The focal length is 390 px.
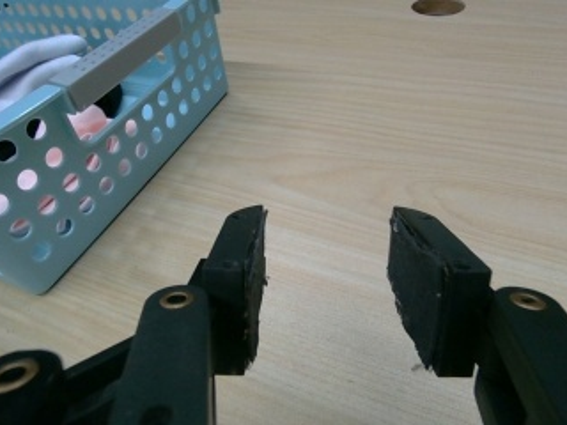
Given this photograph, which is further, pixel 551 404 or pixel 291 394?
pixel 291 394

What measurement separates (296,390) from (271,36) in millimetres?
319

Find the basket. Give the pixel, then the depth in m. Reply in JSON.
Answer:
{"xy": [16, 220], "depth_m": 0.163}

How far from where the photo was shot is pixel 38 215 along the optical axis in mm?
171

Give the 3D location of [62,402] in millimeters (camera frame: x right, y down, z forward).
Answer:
(-33, 29, 58)

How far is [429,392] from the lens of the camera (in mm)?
138

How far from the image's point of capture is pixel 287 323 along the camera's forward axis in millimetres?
164

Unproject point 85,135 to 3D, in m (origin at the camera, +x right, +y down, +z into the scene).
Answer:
(-0.118, -0.046, 0.232)

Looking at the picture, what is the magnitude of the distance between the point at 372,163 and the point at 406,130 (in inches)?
1.54

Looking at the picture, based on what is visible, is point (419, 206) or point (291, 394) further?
point (419, 206)

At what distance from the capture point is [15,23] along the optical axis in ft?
1.125

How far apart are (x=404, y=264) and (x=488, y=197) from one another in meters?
0.134

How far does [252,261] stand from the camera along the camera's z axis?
0.077m

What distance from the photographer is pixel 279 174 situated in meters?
0.228

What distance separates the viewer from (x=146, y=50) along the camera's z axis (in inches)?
7.44

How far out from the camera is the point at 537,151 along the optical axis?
0.707ft

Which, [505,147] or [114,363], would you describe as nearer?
[114,363]
